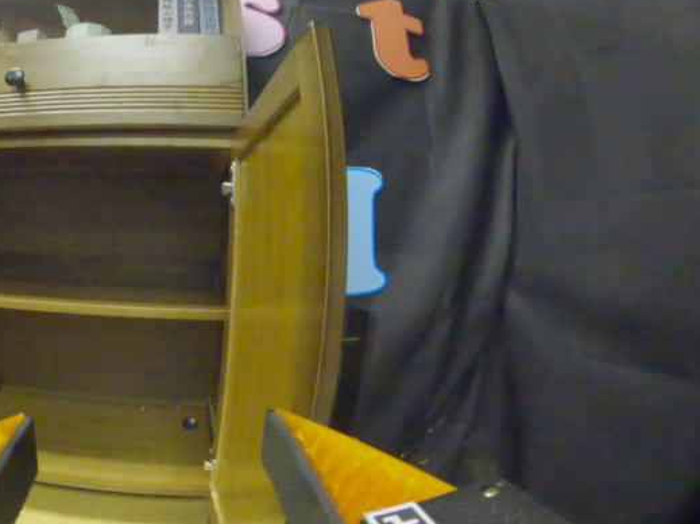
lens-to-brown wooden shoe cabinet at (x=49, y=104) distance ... 38 centimeters
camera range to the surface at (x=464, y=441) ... 110 centimeters
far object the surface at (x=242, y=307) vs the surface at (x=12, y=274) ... the surface at (x=12, y=274)
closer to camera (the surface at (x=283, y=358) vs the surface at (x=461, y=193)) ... the surface at (x=283, y=358)
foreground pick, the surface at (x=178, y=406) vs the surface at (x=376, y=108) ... the surface at (x=178, y=406)
